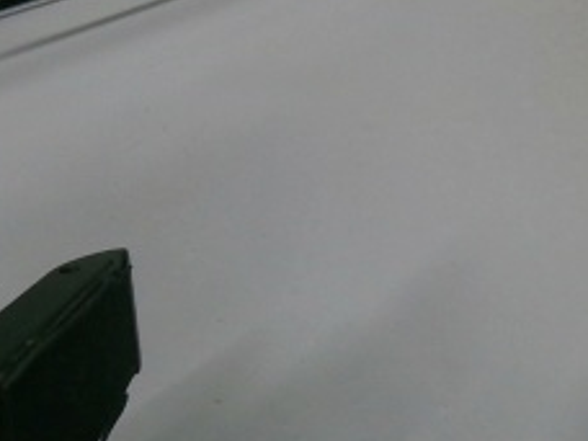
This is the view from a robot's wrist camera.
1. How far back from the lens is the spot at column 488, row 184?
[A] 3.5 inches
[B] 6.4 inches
B
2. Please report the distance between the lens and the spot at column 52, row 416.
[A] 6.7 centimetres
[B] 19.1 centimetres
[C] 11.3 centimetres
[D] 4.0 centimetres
A
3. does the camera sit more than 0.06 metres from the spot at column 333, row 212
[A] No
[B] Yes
B
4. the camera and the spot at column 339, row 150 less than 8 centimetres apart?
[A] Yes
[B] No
B
